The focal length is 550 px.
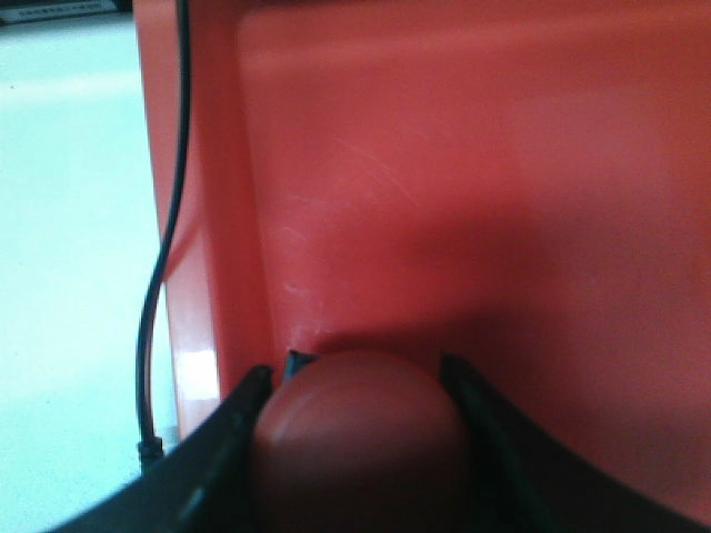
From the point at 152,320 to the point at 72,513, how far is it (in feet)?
0.235

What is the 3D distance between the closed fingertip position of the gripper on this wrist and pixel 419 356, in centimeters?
6.5

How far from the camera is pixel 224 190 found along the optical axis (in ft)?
0.540

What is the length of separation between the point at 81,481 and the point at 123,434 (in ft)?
0.061

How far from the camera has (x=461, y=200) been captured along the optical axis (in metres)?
0.185

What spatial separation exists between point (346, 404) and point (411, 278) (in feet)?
0.323

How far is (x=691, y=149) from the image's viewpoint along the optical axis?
0.189m

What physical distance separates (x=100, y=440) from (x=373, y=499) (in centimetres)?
12.5

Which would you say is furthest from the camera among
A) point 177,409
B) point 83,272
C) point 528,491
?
point 83,272

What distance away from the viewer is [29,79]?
0.612ft

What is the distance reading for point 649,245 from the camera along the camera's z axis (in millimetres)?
185

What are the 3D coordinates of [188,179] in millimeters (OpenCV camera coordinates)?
(-46, -21, 154)

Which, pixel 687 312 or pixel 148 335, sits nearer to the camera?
pixel 148 335

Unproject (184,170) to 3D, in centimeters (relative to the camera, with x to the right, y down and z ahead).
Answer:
(-4.7, -2.3, 15.3)

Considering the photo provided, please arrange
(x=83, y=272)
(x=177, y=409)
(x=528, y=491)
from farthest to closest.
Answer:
(x=83, y=272), (x=177, y=409), (x=528, y=491)

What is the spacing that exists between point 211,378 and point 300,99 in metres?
0.097

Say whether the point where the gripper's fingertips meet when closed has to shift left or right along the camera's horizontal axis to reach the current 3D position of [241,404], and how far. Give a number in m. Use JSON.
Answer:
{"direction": "left", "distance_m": 0.022}

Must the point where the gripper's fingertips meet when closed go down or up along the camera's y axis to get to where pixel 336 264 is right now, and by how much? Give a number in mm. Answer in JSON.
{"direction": "up", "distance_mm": 28}

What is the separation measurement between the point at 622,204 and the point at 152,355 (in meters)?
0.163

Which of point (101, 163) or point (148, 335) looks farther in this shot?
point (101, 163)

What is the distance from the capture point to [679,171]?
187 mm

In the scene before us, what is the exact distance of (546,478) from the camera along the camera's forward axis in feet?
0.231

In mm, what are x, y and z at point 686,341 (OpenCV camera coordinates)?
(110, 29, 181)

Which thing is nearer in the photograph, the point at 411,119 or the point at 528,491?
the point at 528,491

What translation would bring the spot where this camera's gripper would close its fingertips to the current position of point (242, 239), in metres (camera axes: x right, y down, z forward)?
(-0.037, -0.036, 0.051)

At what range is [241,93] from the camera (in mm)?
184

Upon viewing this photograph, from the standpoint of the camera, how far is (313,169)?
18.4 centimetres
